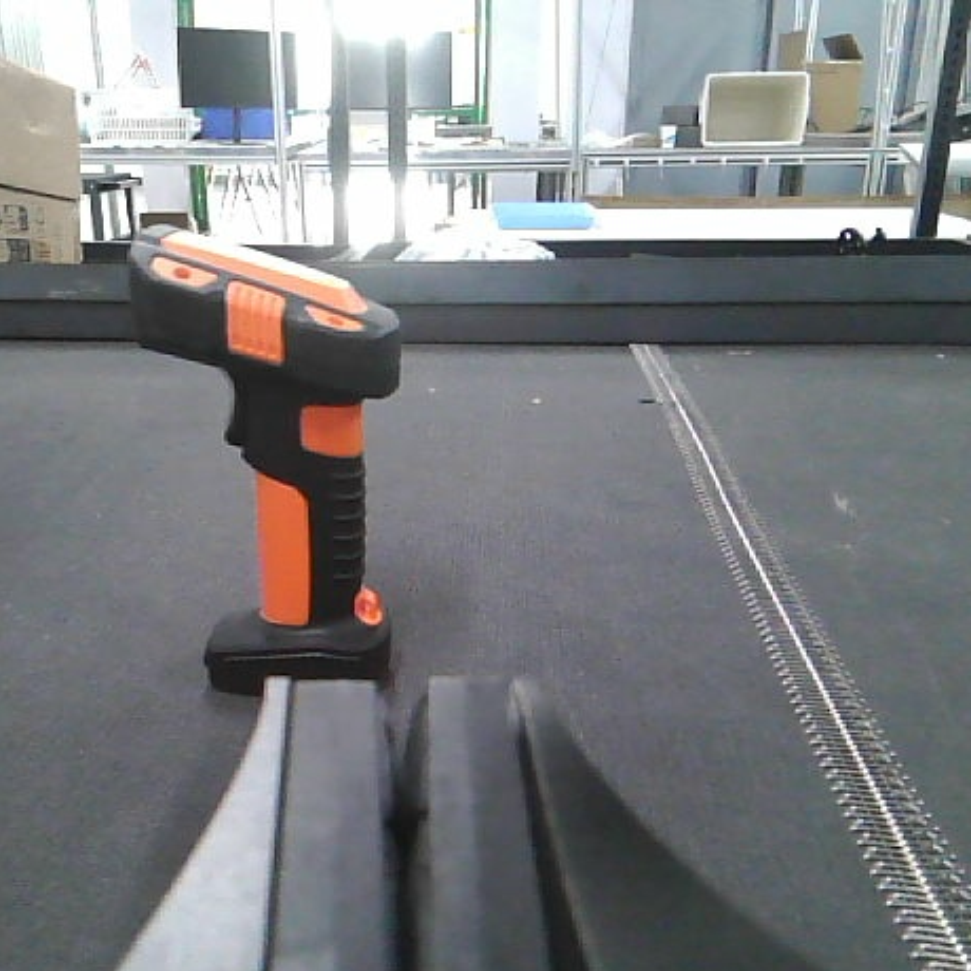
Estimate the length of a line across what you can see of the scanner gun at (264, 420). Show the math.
Real size ≈ 17.3 cm
Opposite edges: (264, 254), (264, 684)
Apparent size = 684 - 254 = 430 px
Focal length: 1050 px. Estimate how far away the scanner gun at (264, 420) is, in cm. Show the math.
Depth = focal length · real size / apparent size = 1050 · 17.3 / 430 = 42.2 cm
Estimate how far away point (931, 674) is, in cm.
44.5
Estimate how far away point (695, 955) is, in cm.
7.3
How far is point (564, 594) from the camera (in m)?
0.527
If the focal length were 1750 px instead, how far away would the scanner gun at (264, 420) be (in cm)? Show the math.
Depth = focal length · real size / apparent size = 1750 · 17.3 / 430 = 70.4 cm
